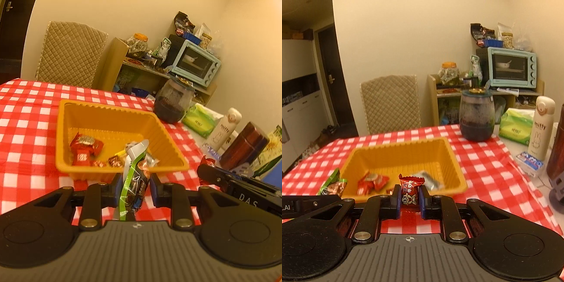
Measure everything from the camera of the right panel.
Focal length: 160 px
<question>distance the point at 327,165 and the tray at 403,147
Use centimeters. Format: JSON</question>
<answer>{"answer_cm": 29.1}</answer>
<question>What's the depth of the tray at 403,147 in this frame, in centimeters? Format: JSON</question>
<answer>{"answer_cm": 44.9}</answer>
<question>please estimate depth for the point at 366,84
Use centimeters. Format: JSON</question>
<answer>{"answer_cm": 110.9}</answer>
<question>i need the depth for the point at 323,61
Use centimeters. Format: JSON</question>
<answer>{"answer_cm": 251.7}</answer>
